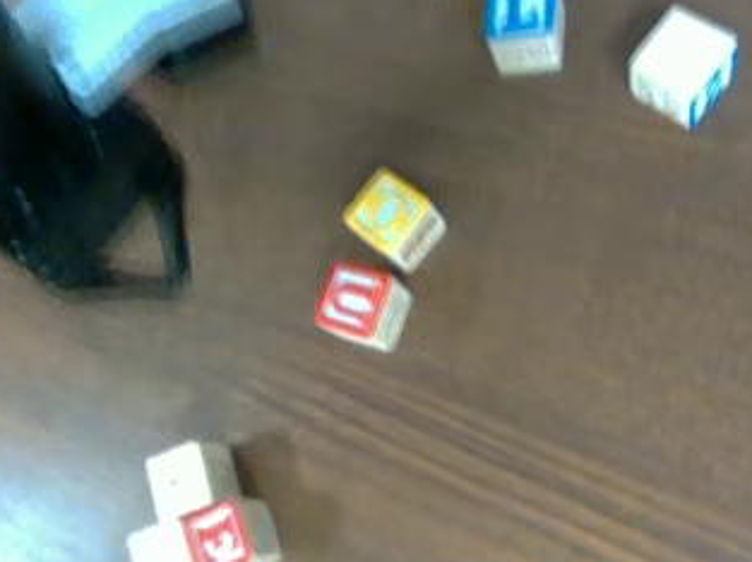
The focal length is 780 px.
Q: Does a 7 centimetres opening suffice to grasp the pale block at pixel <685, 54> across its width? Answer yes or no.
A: Yes
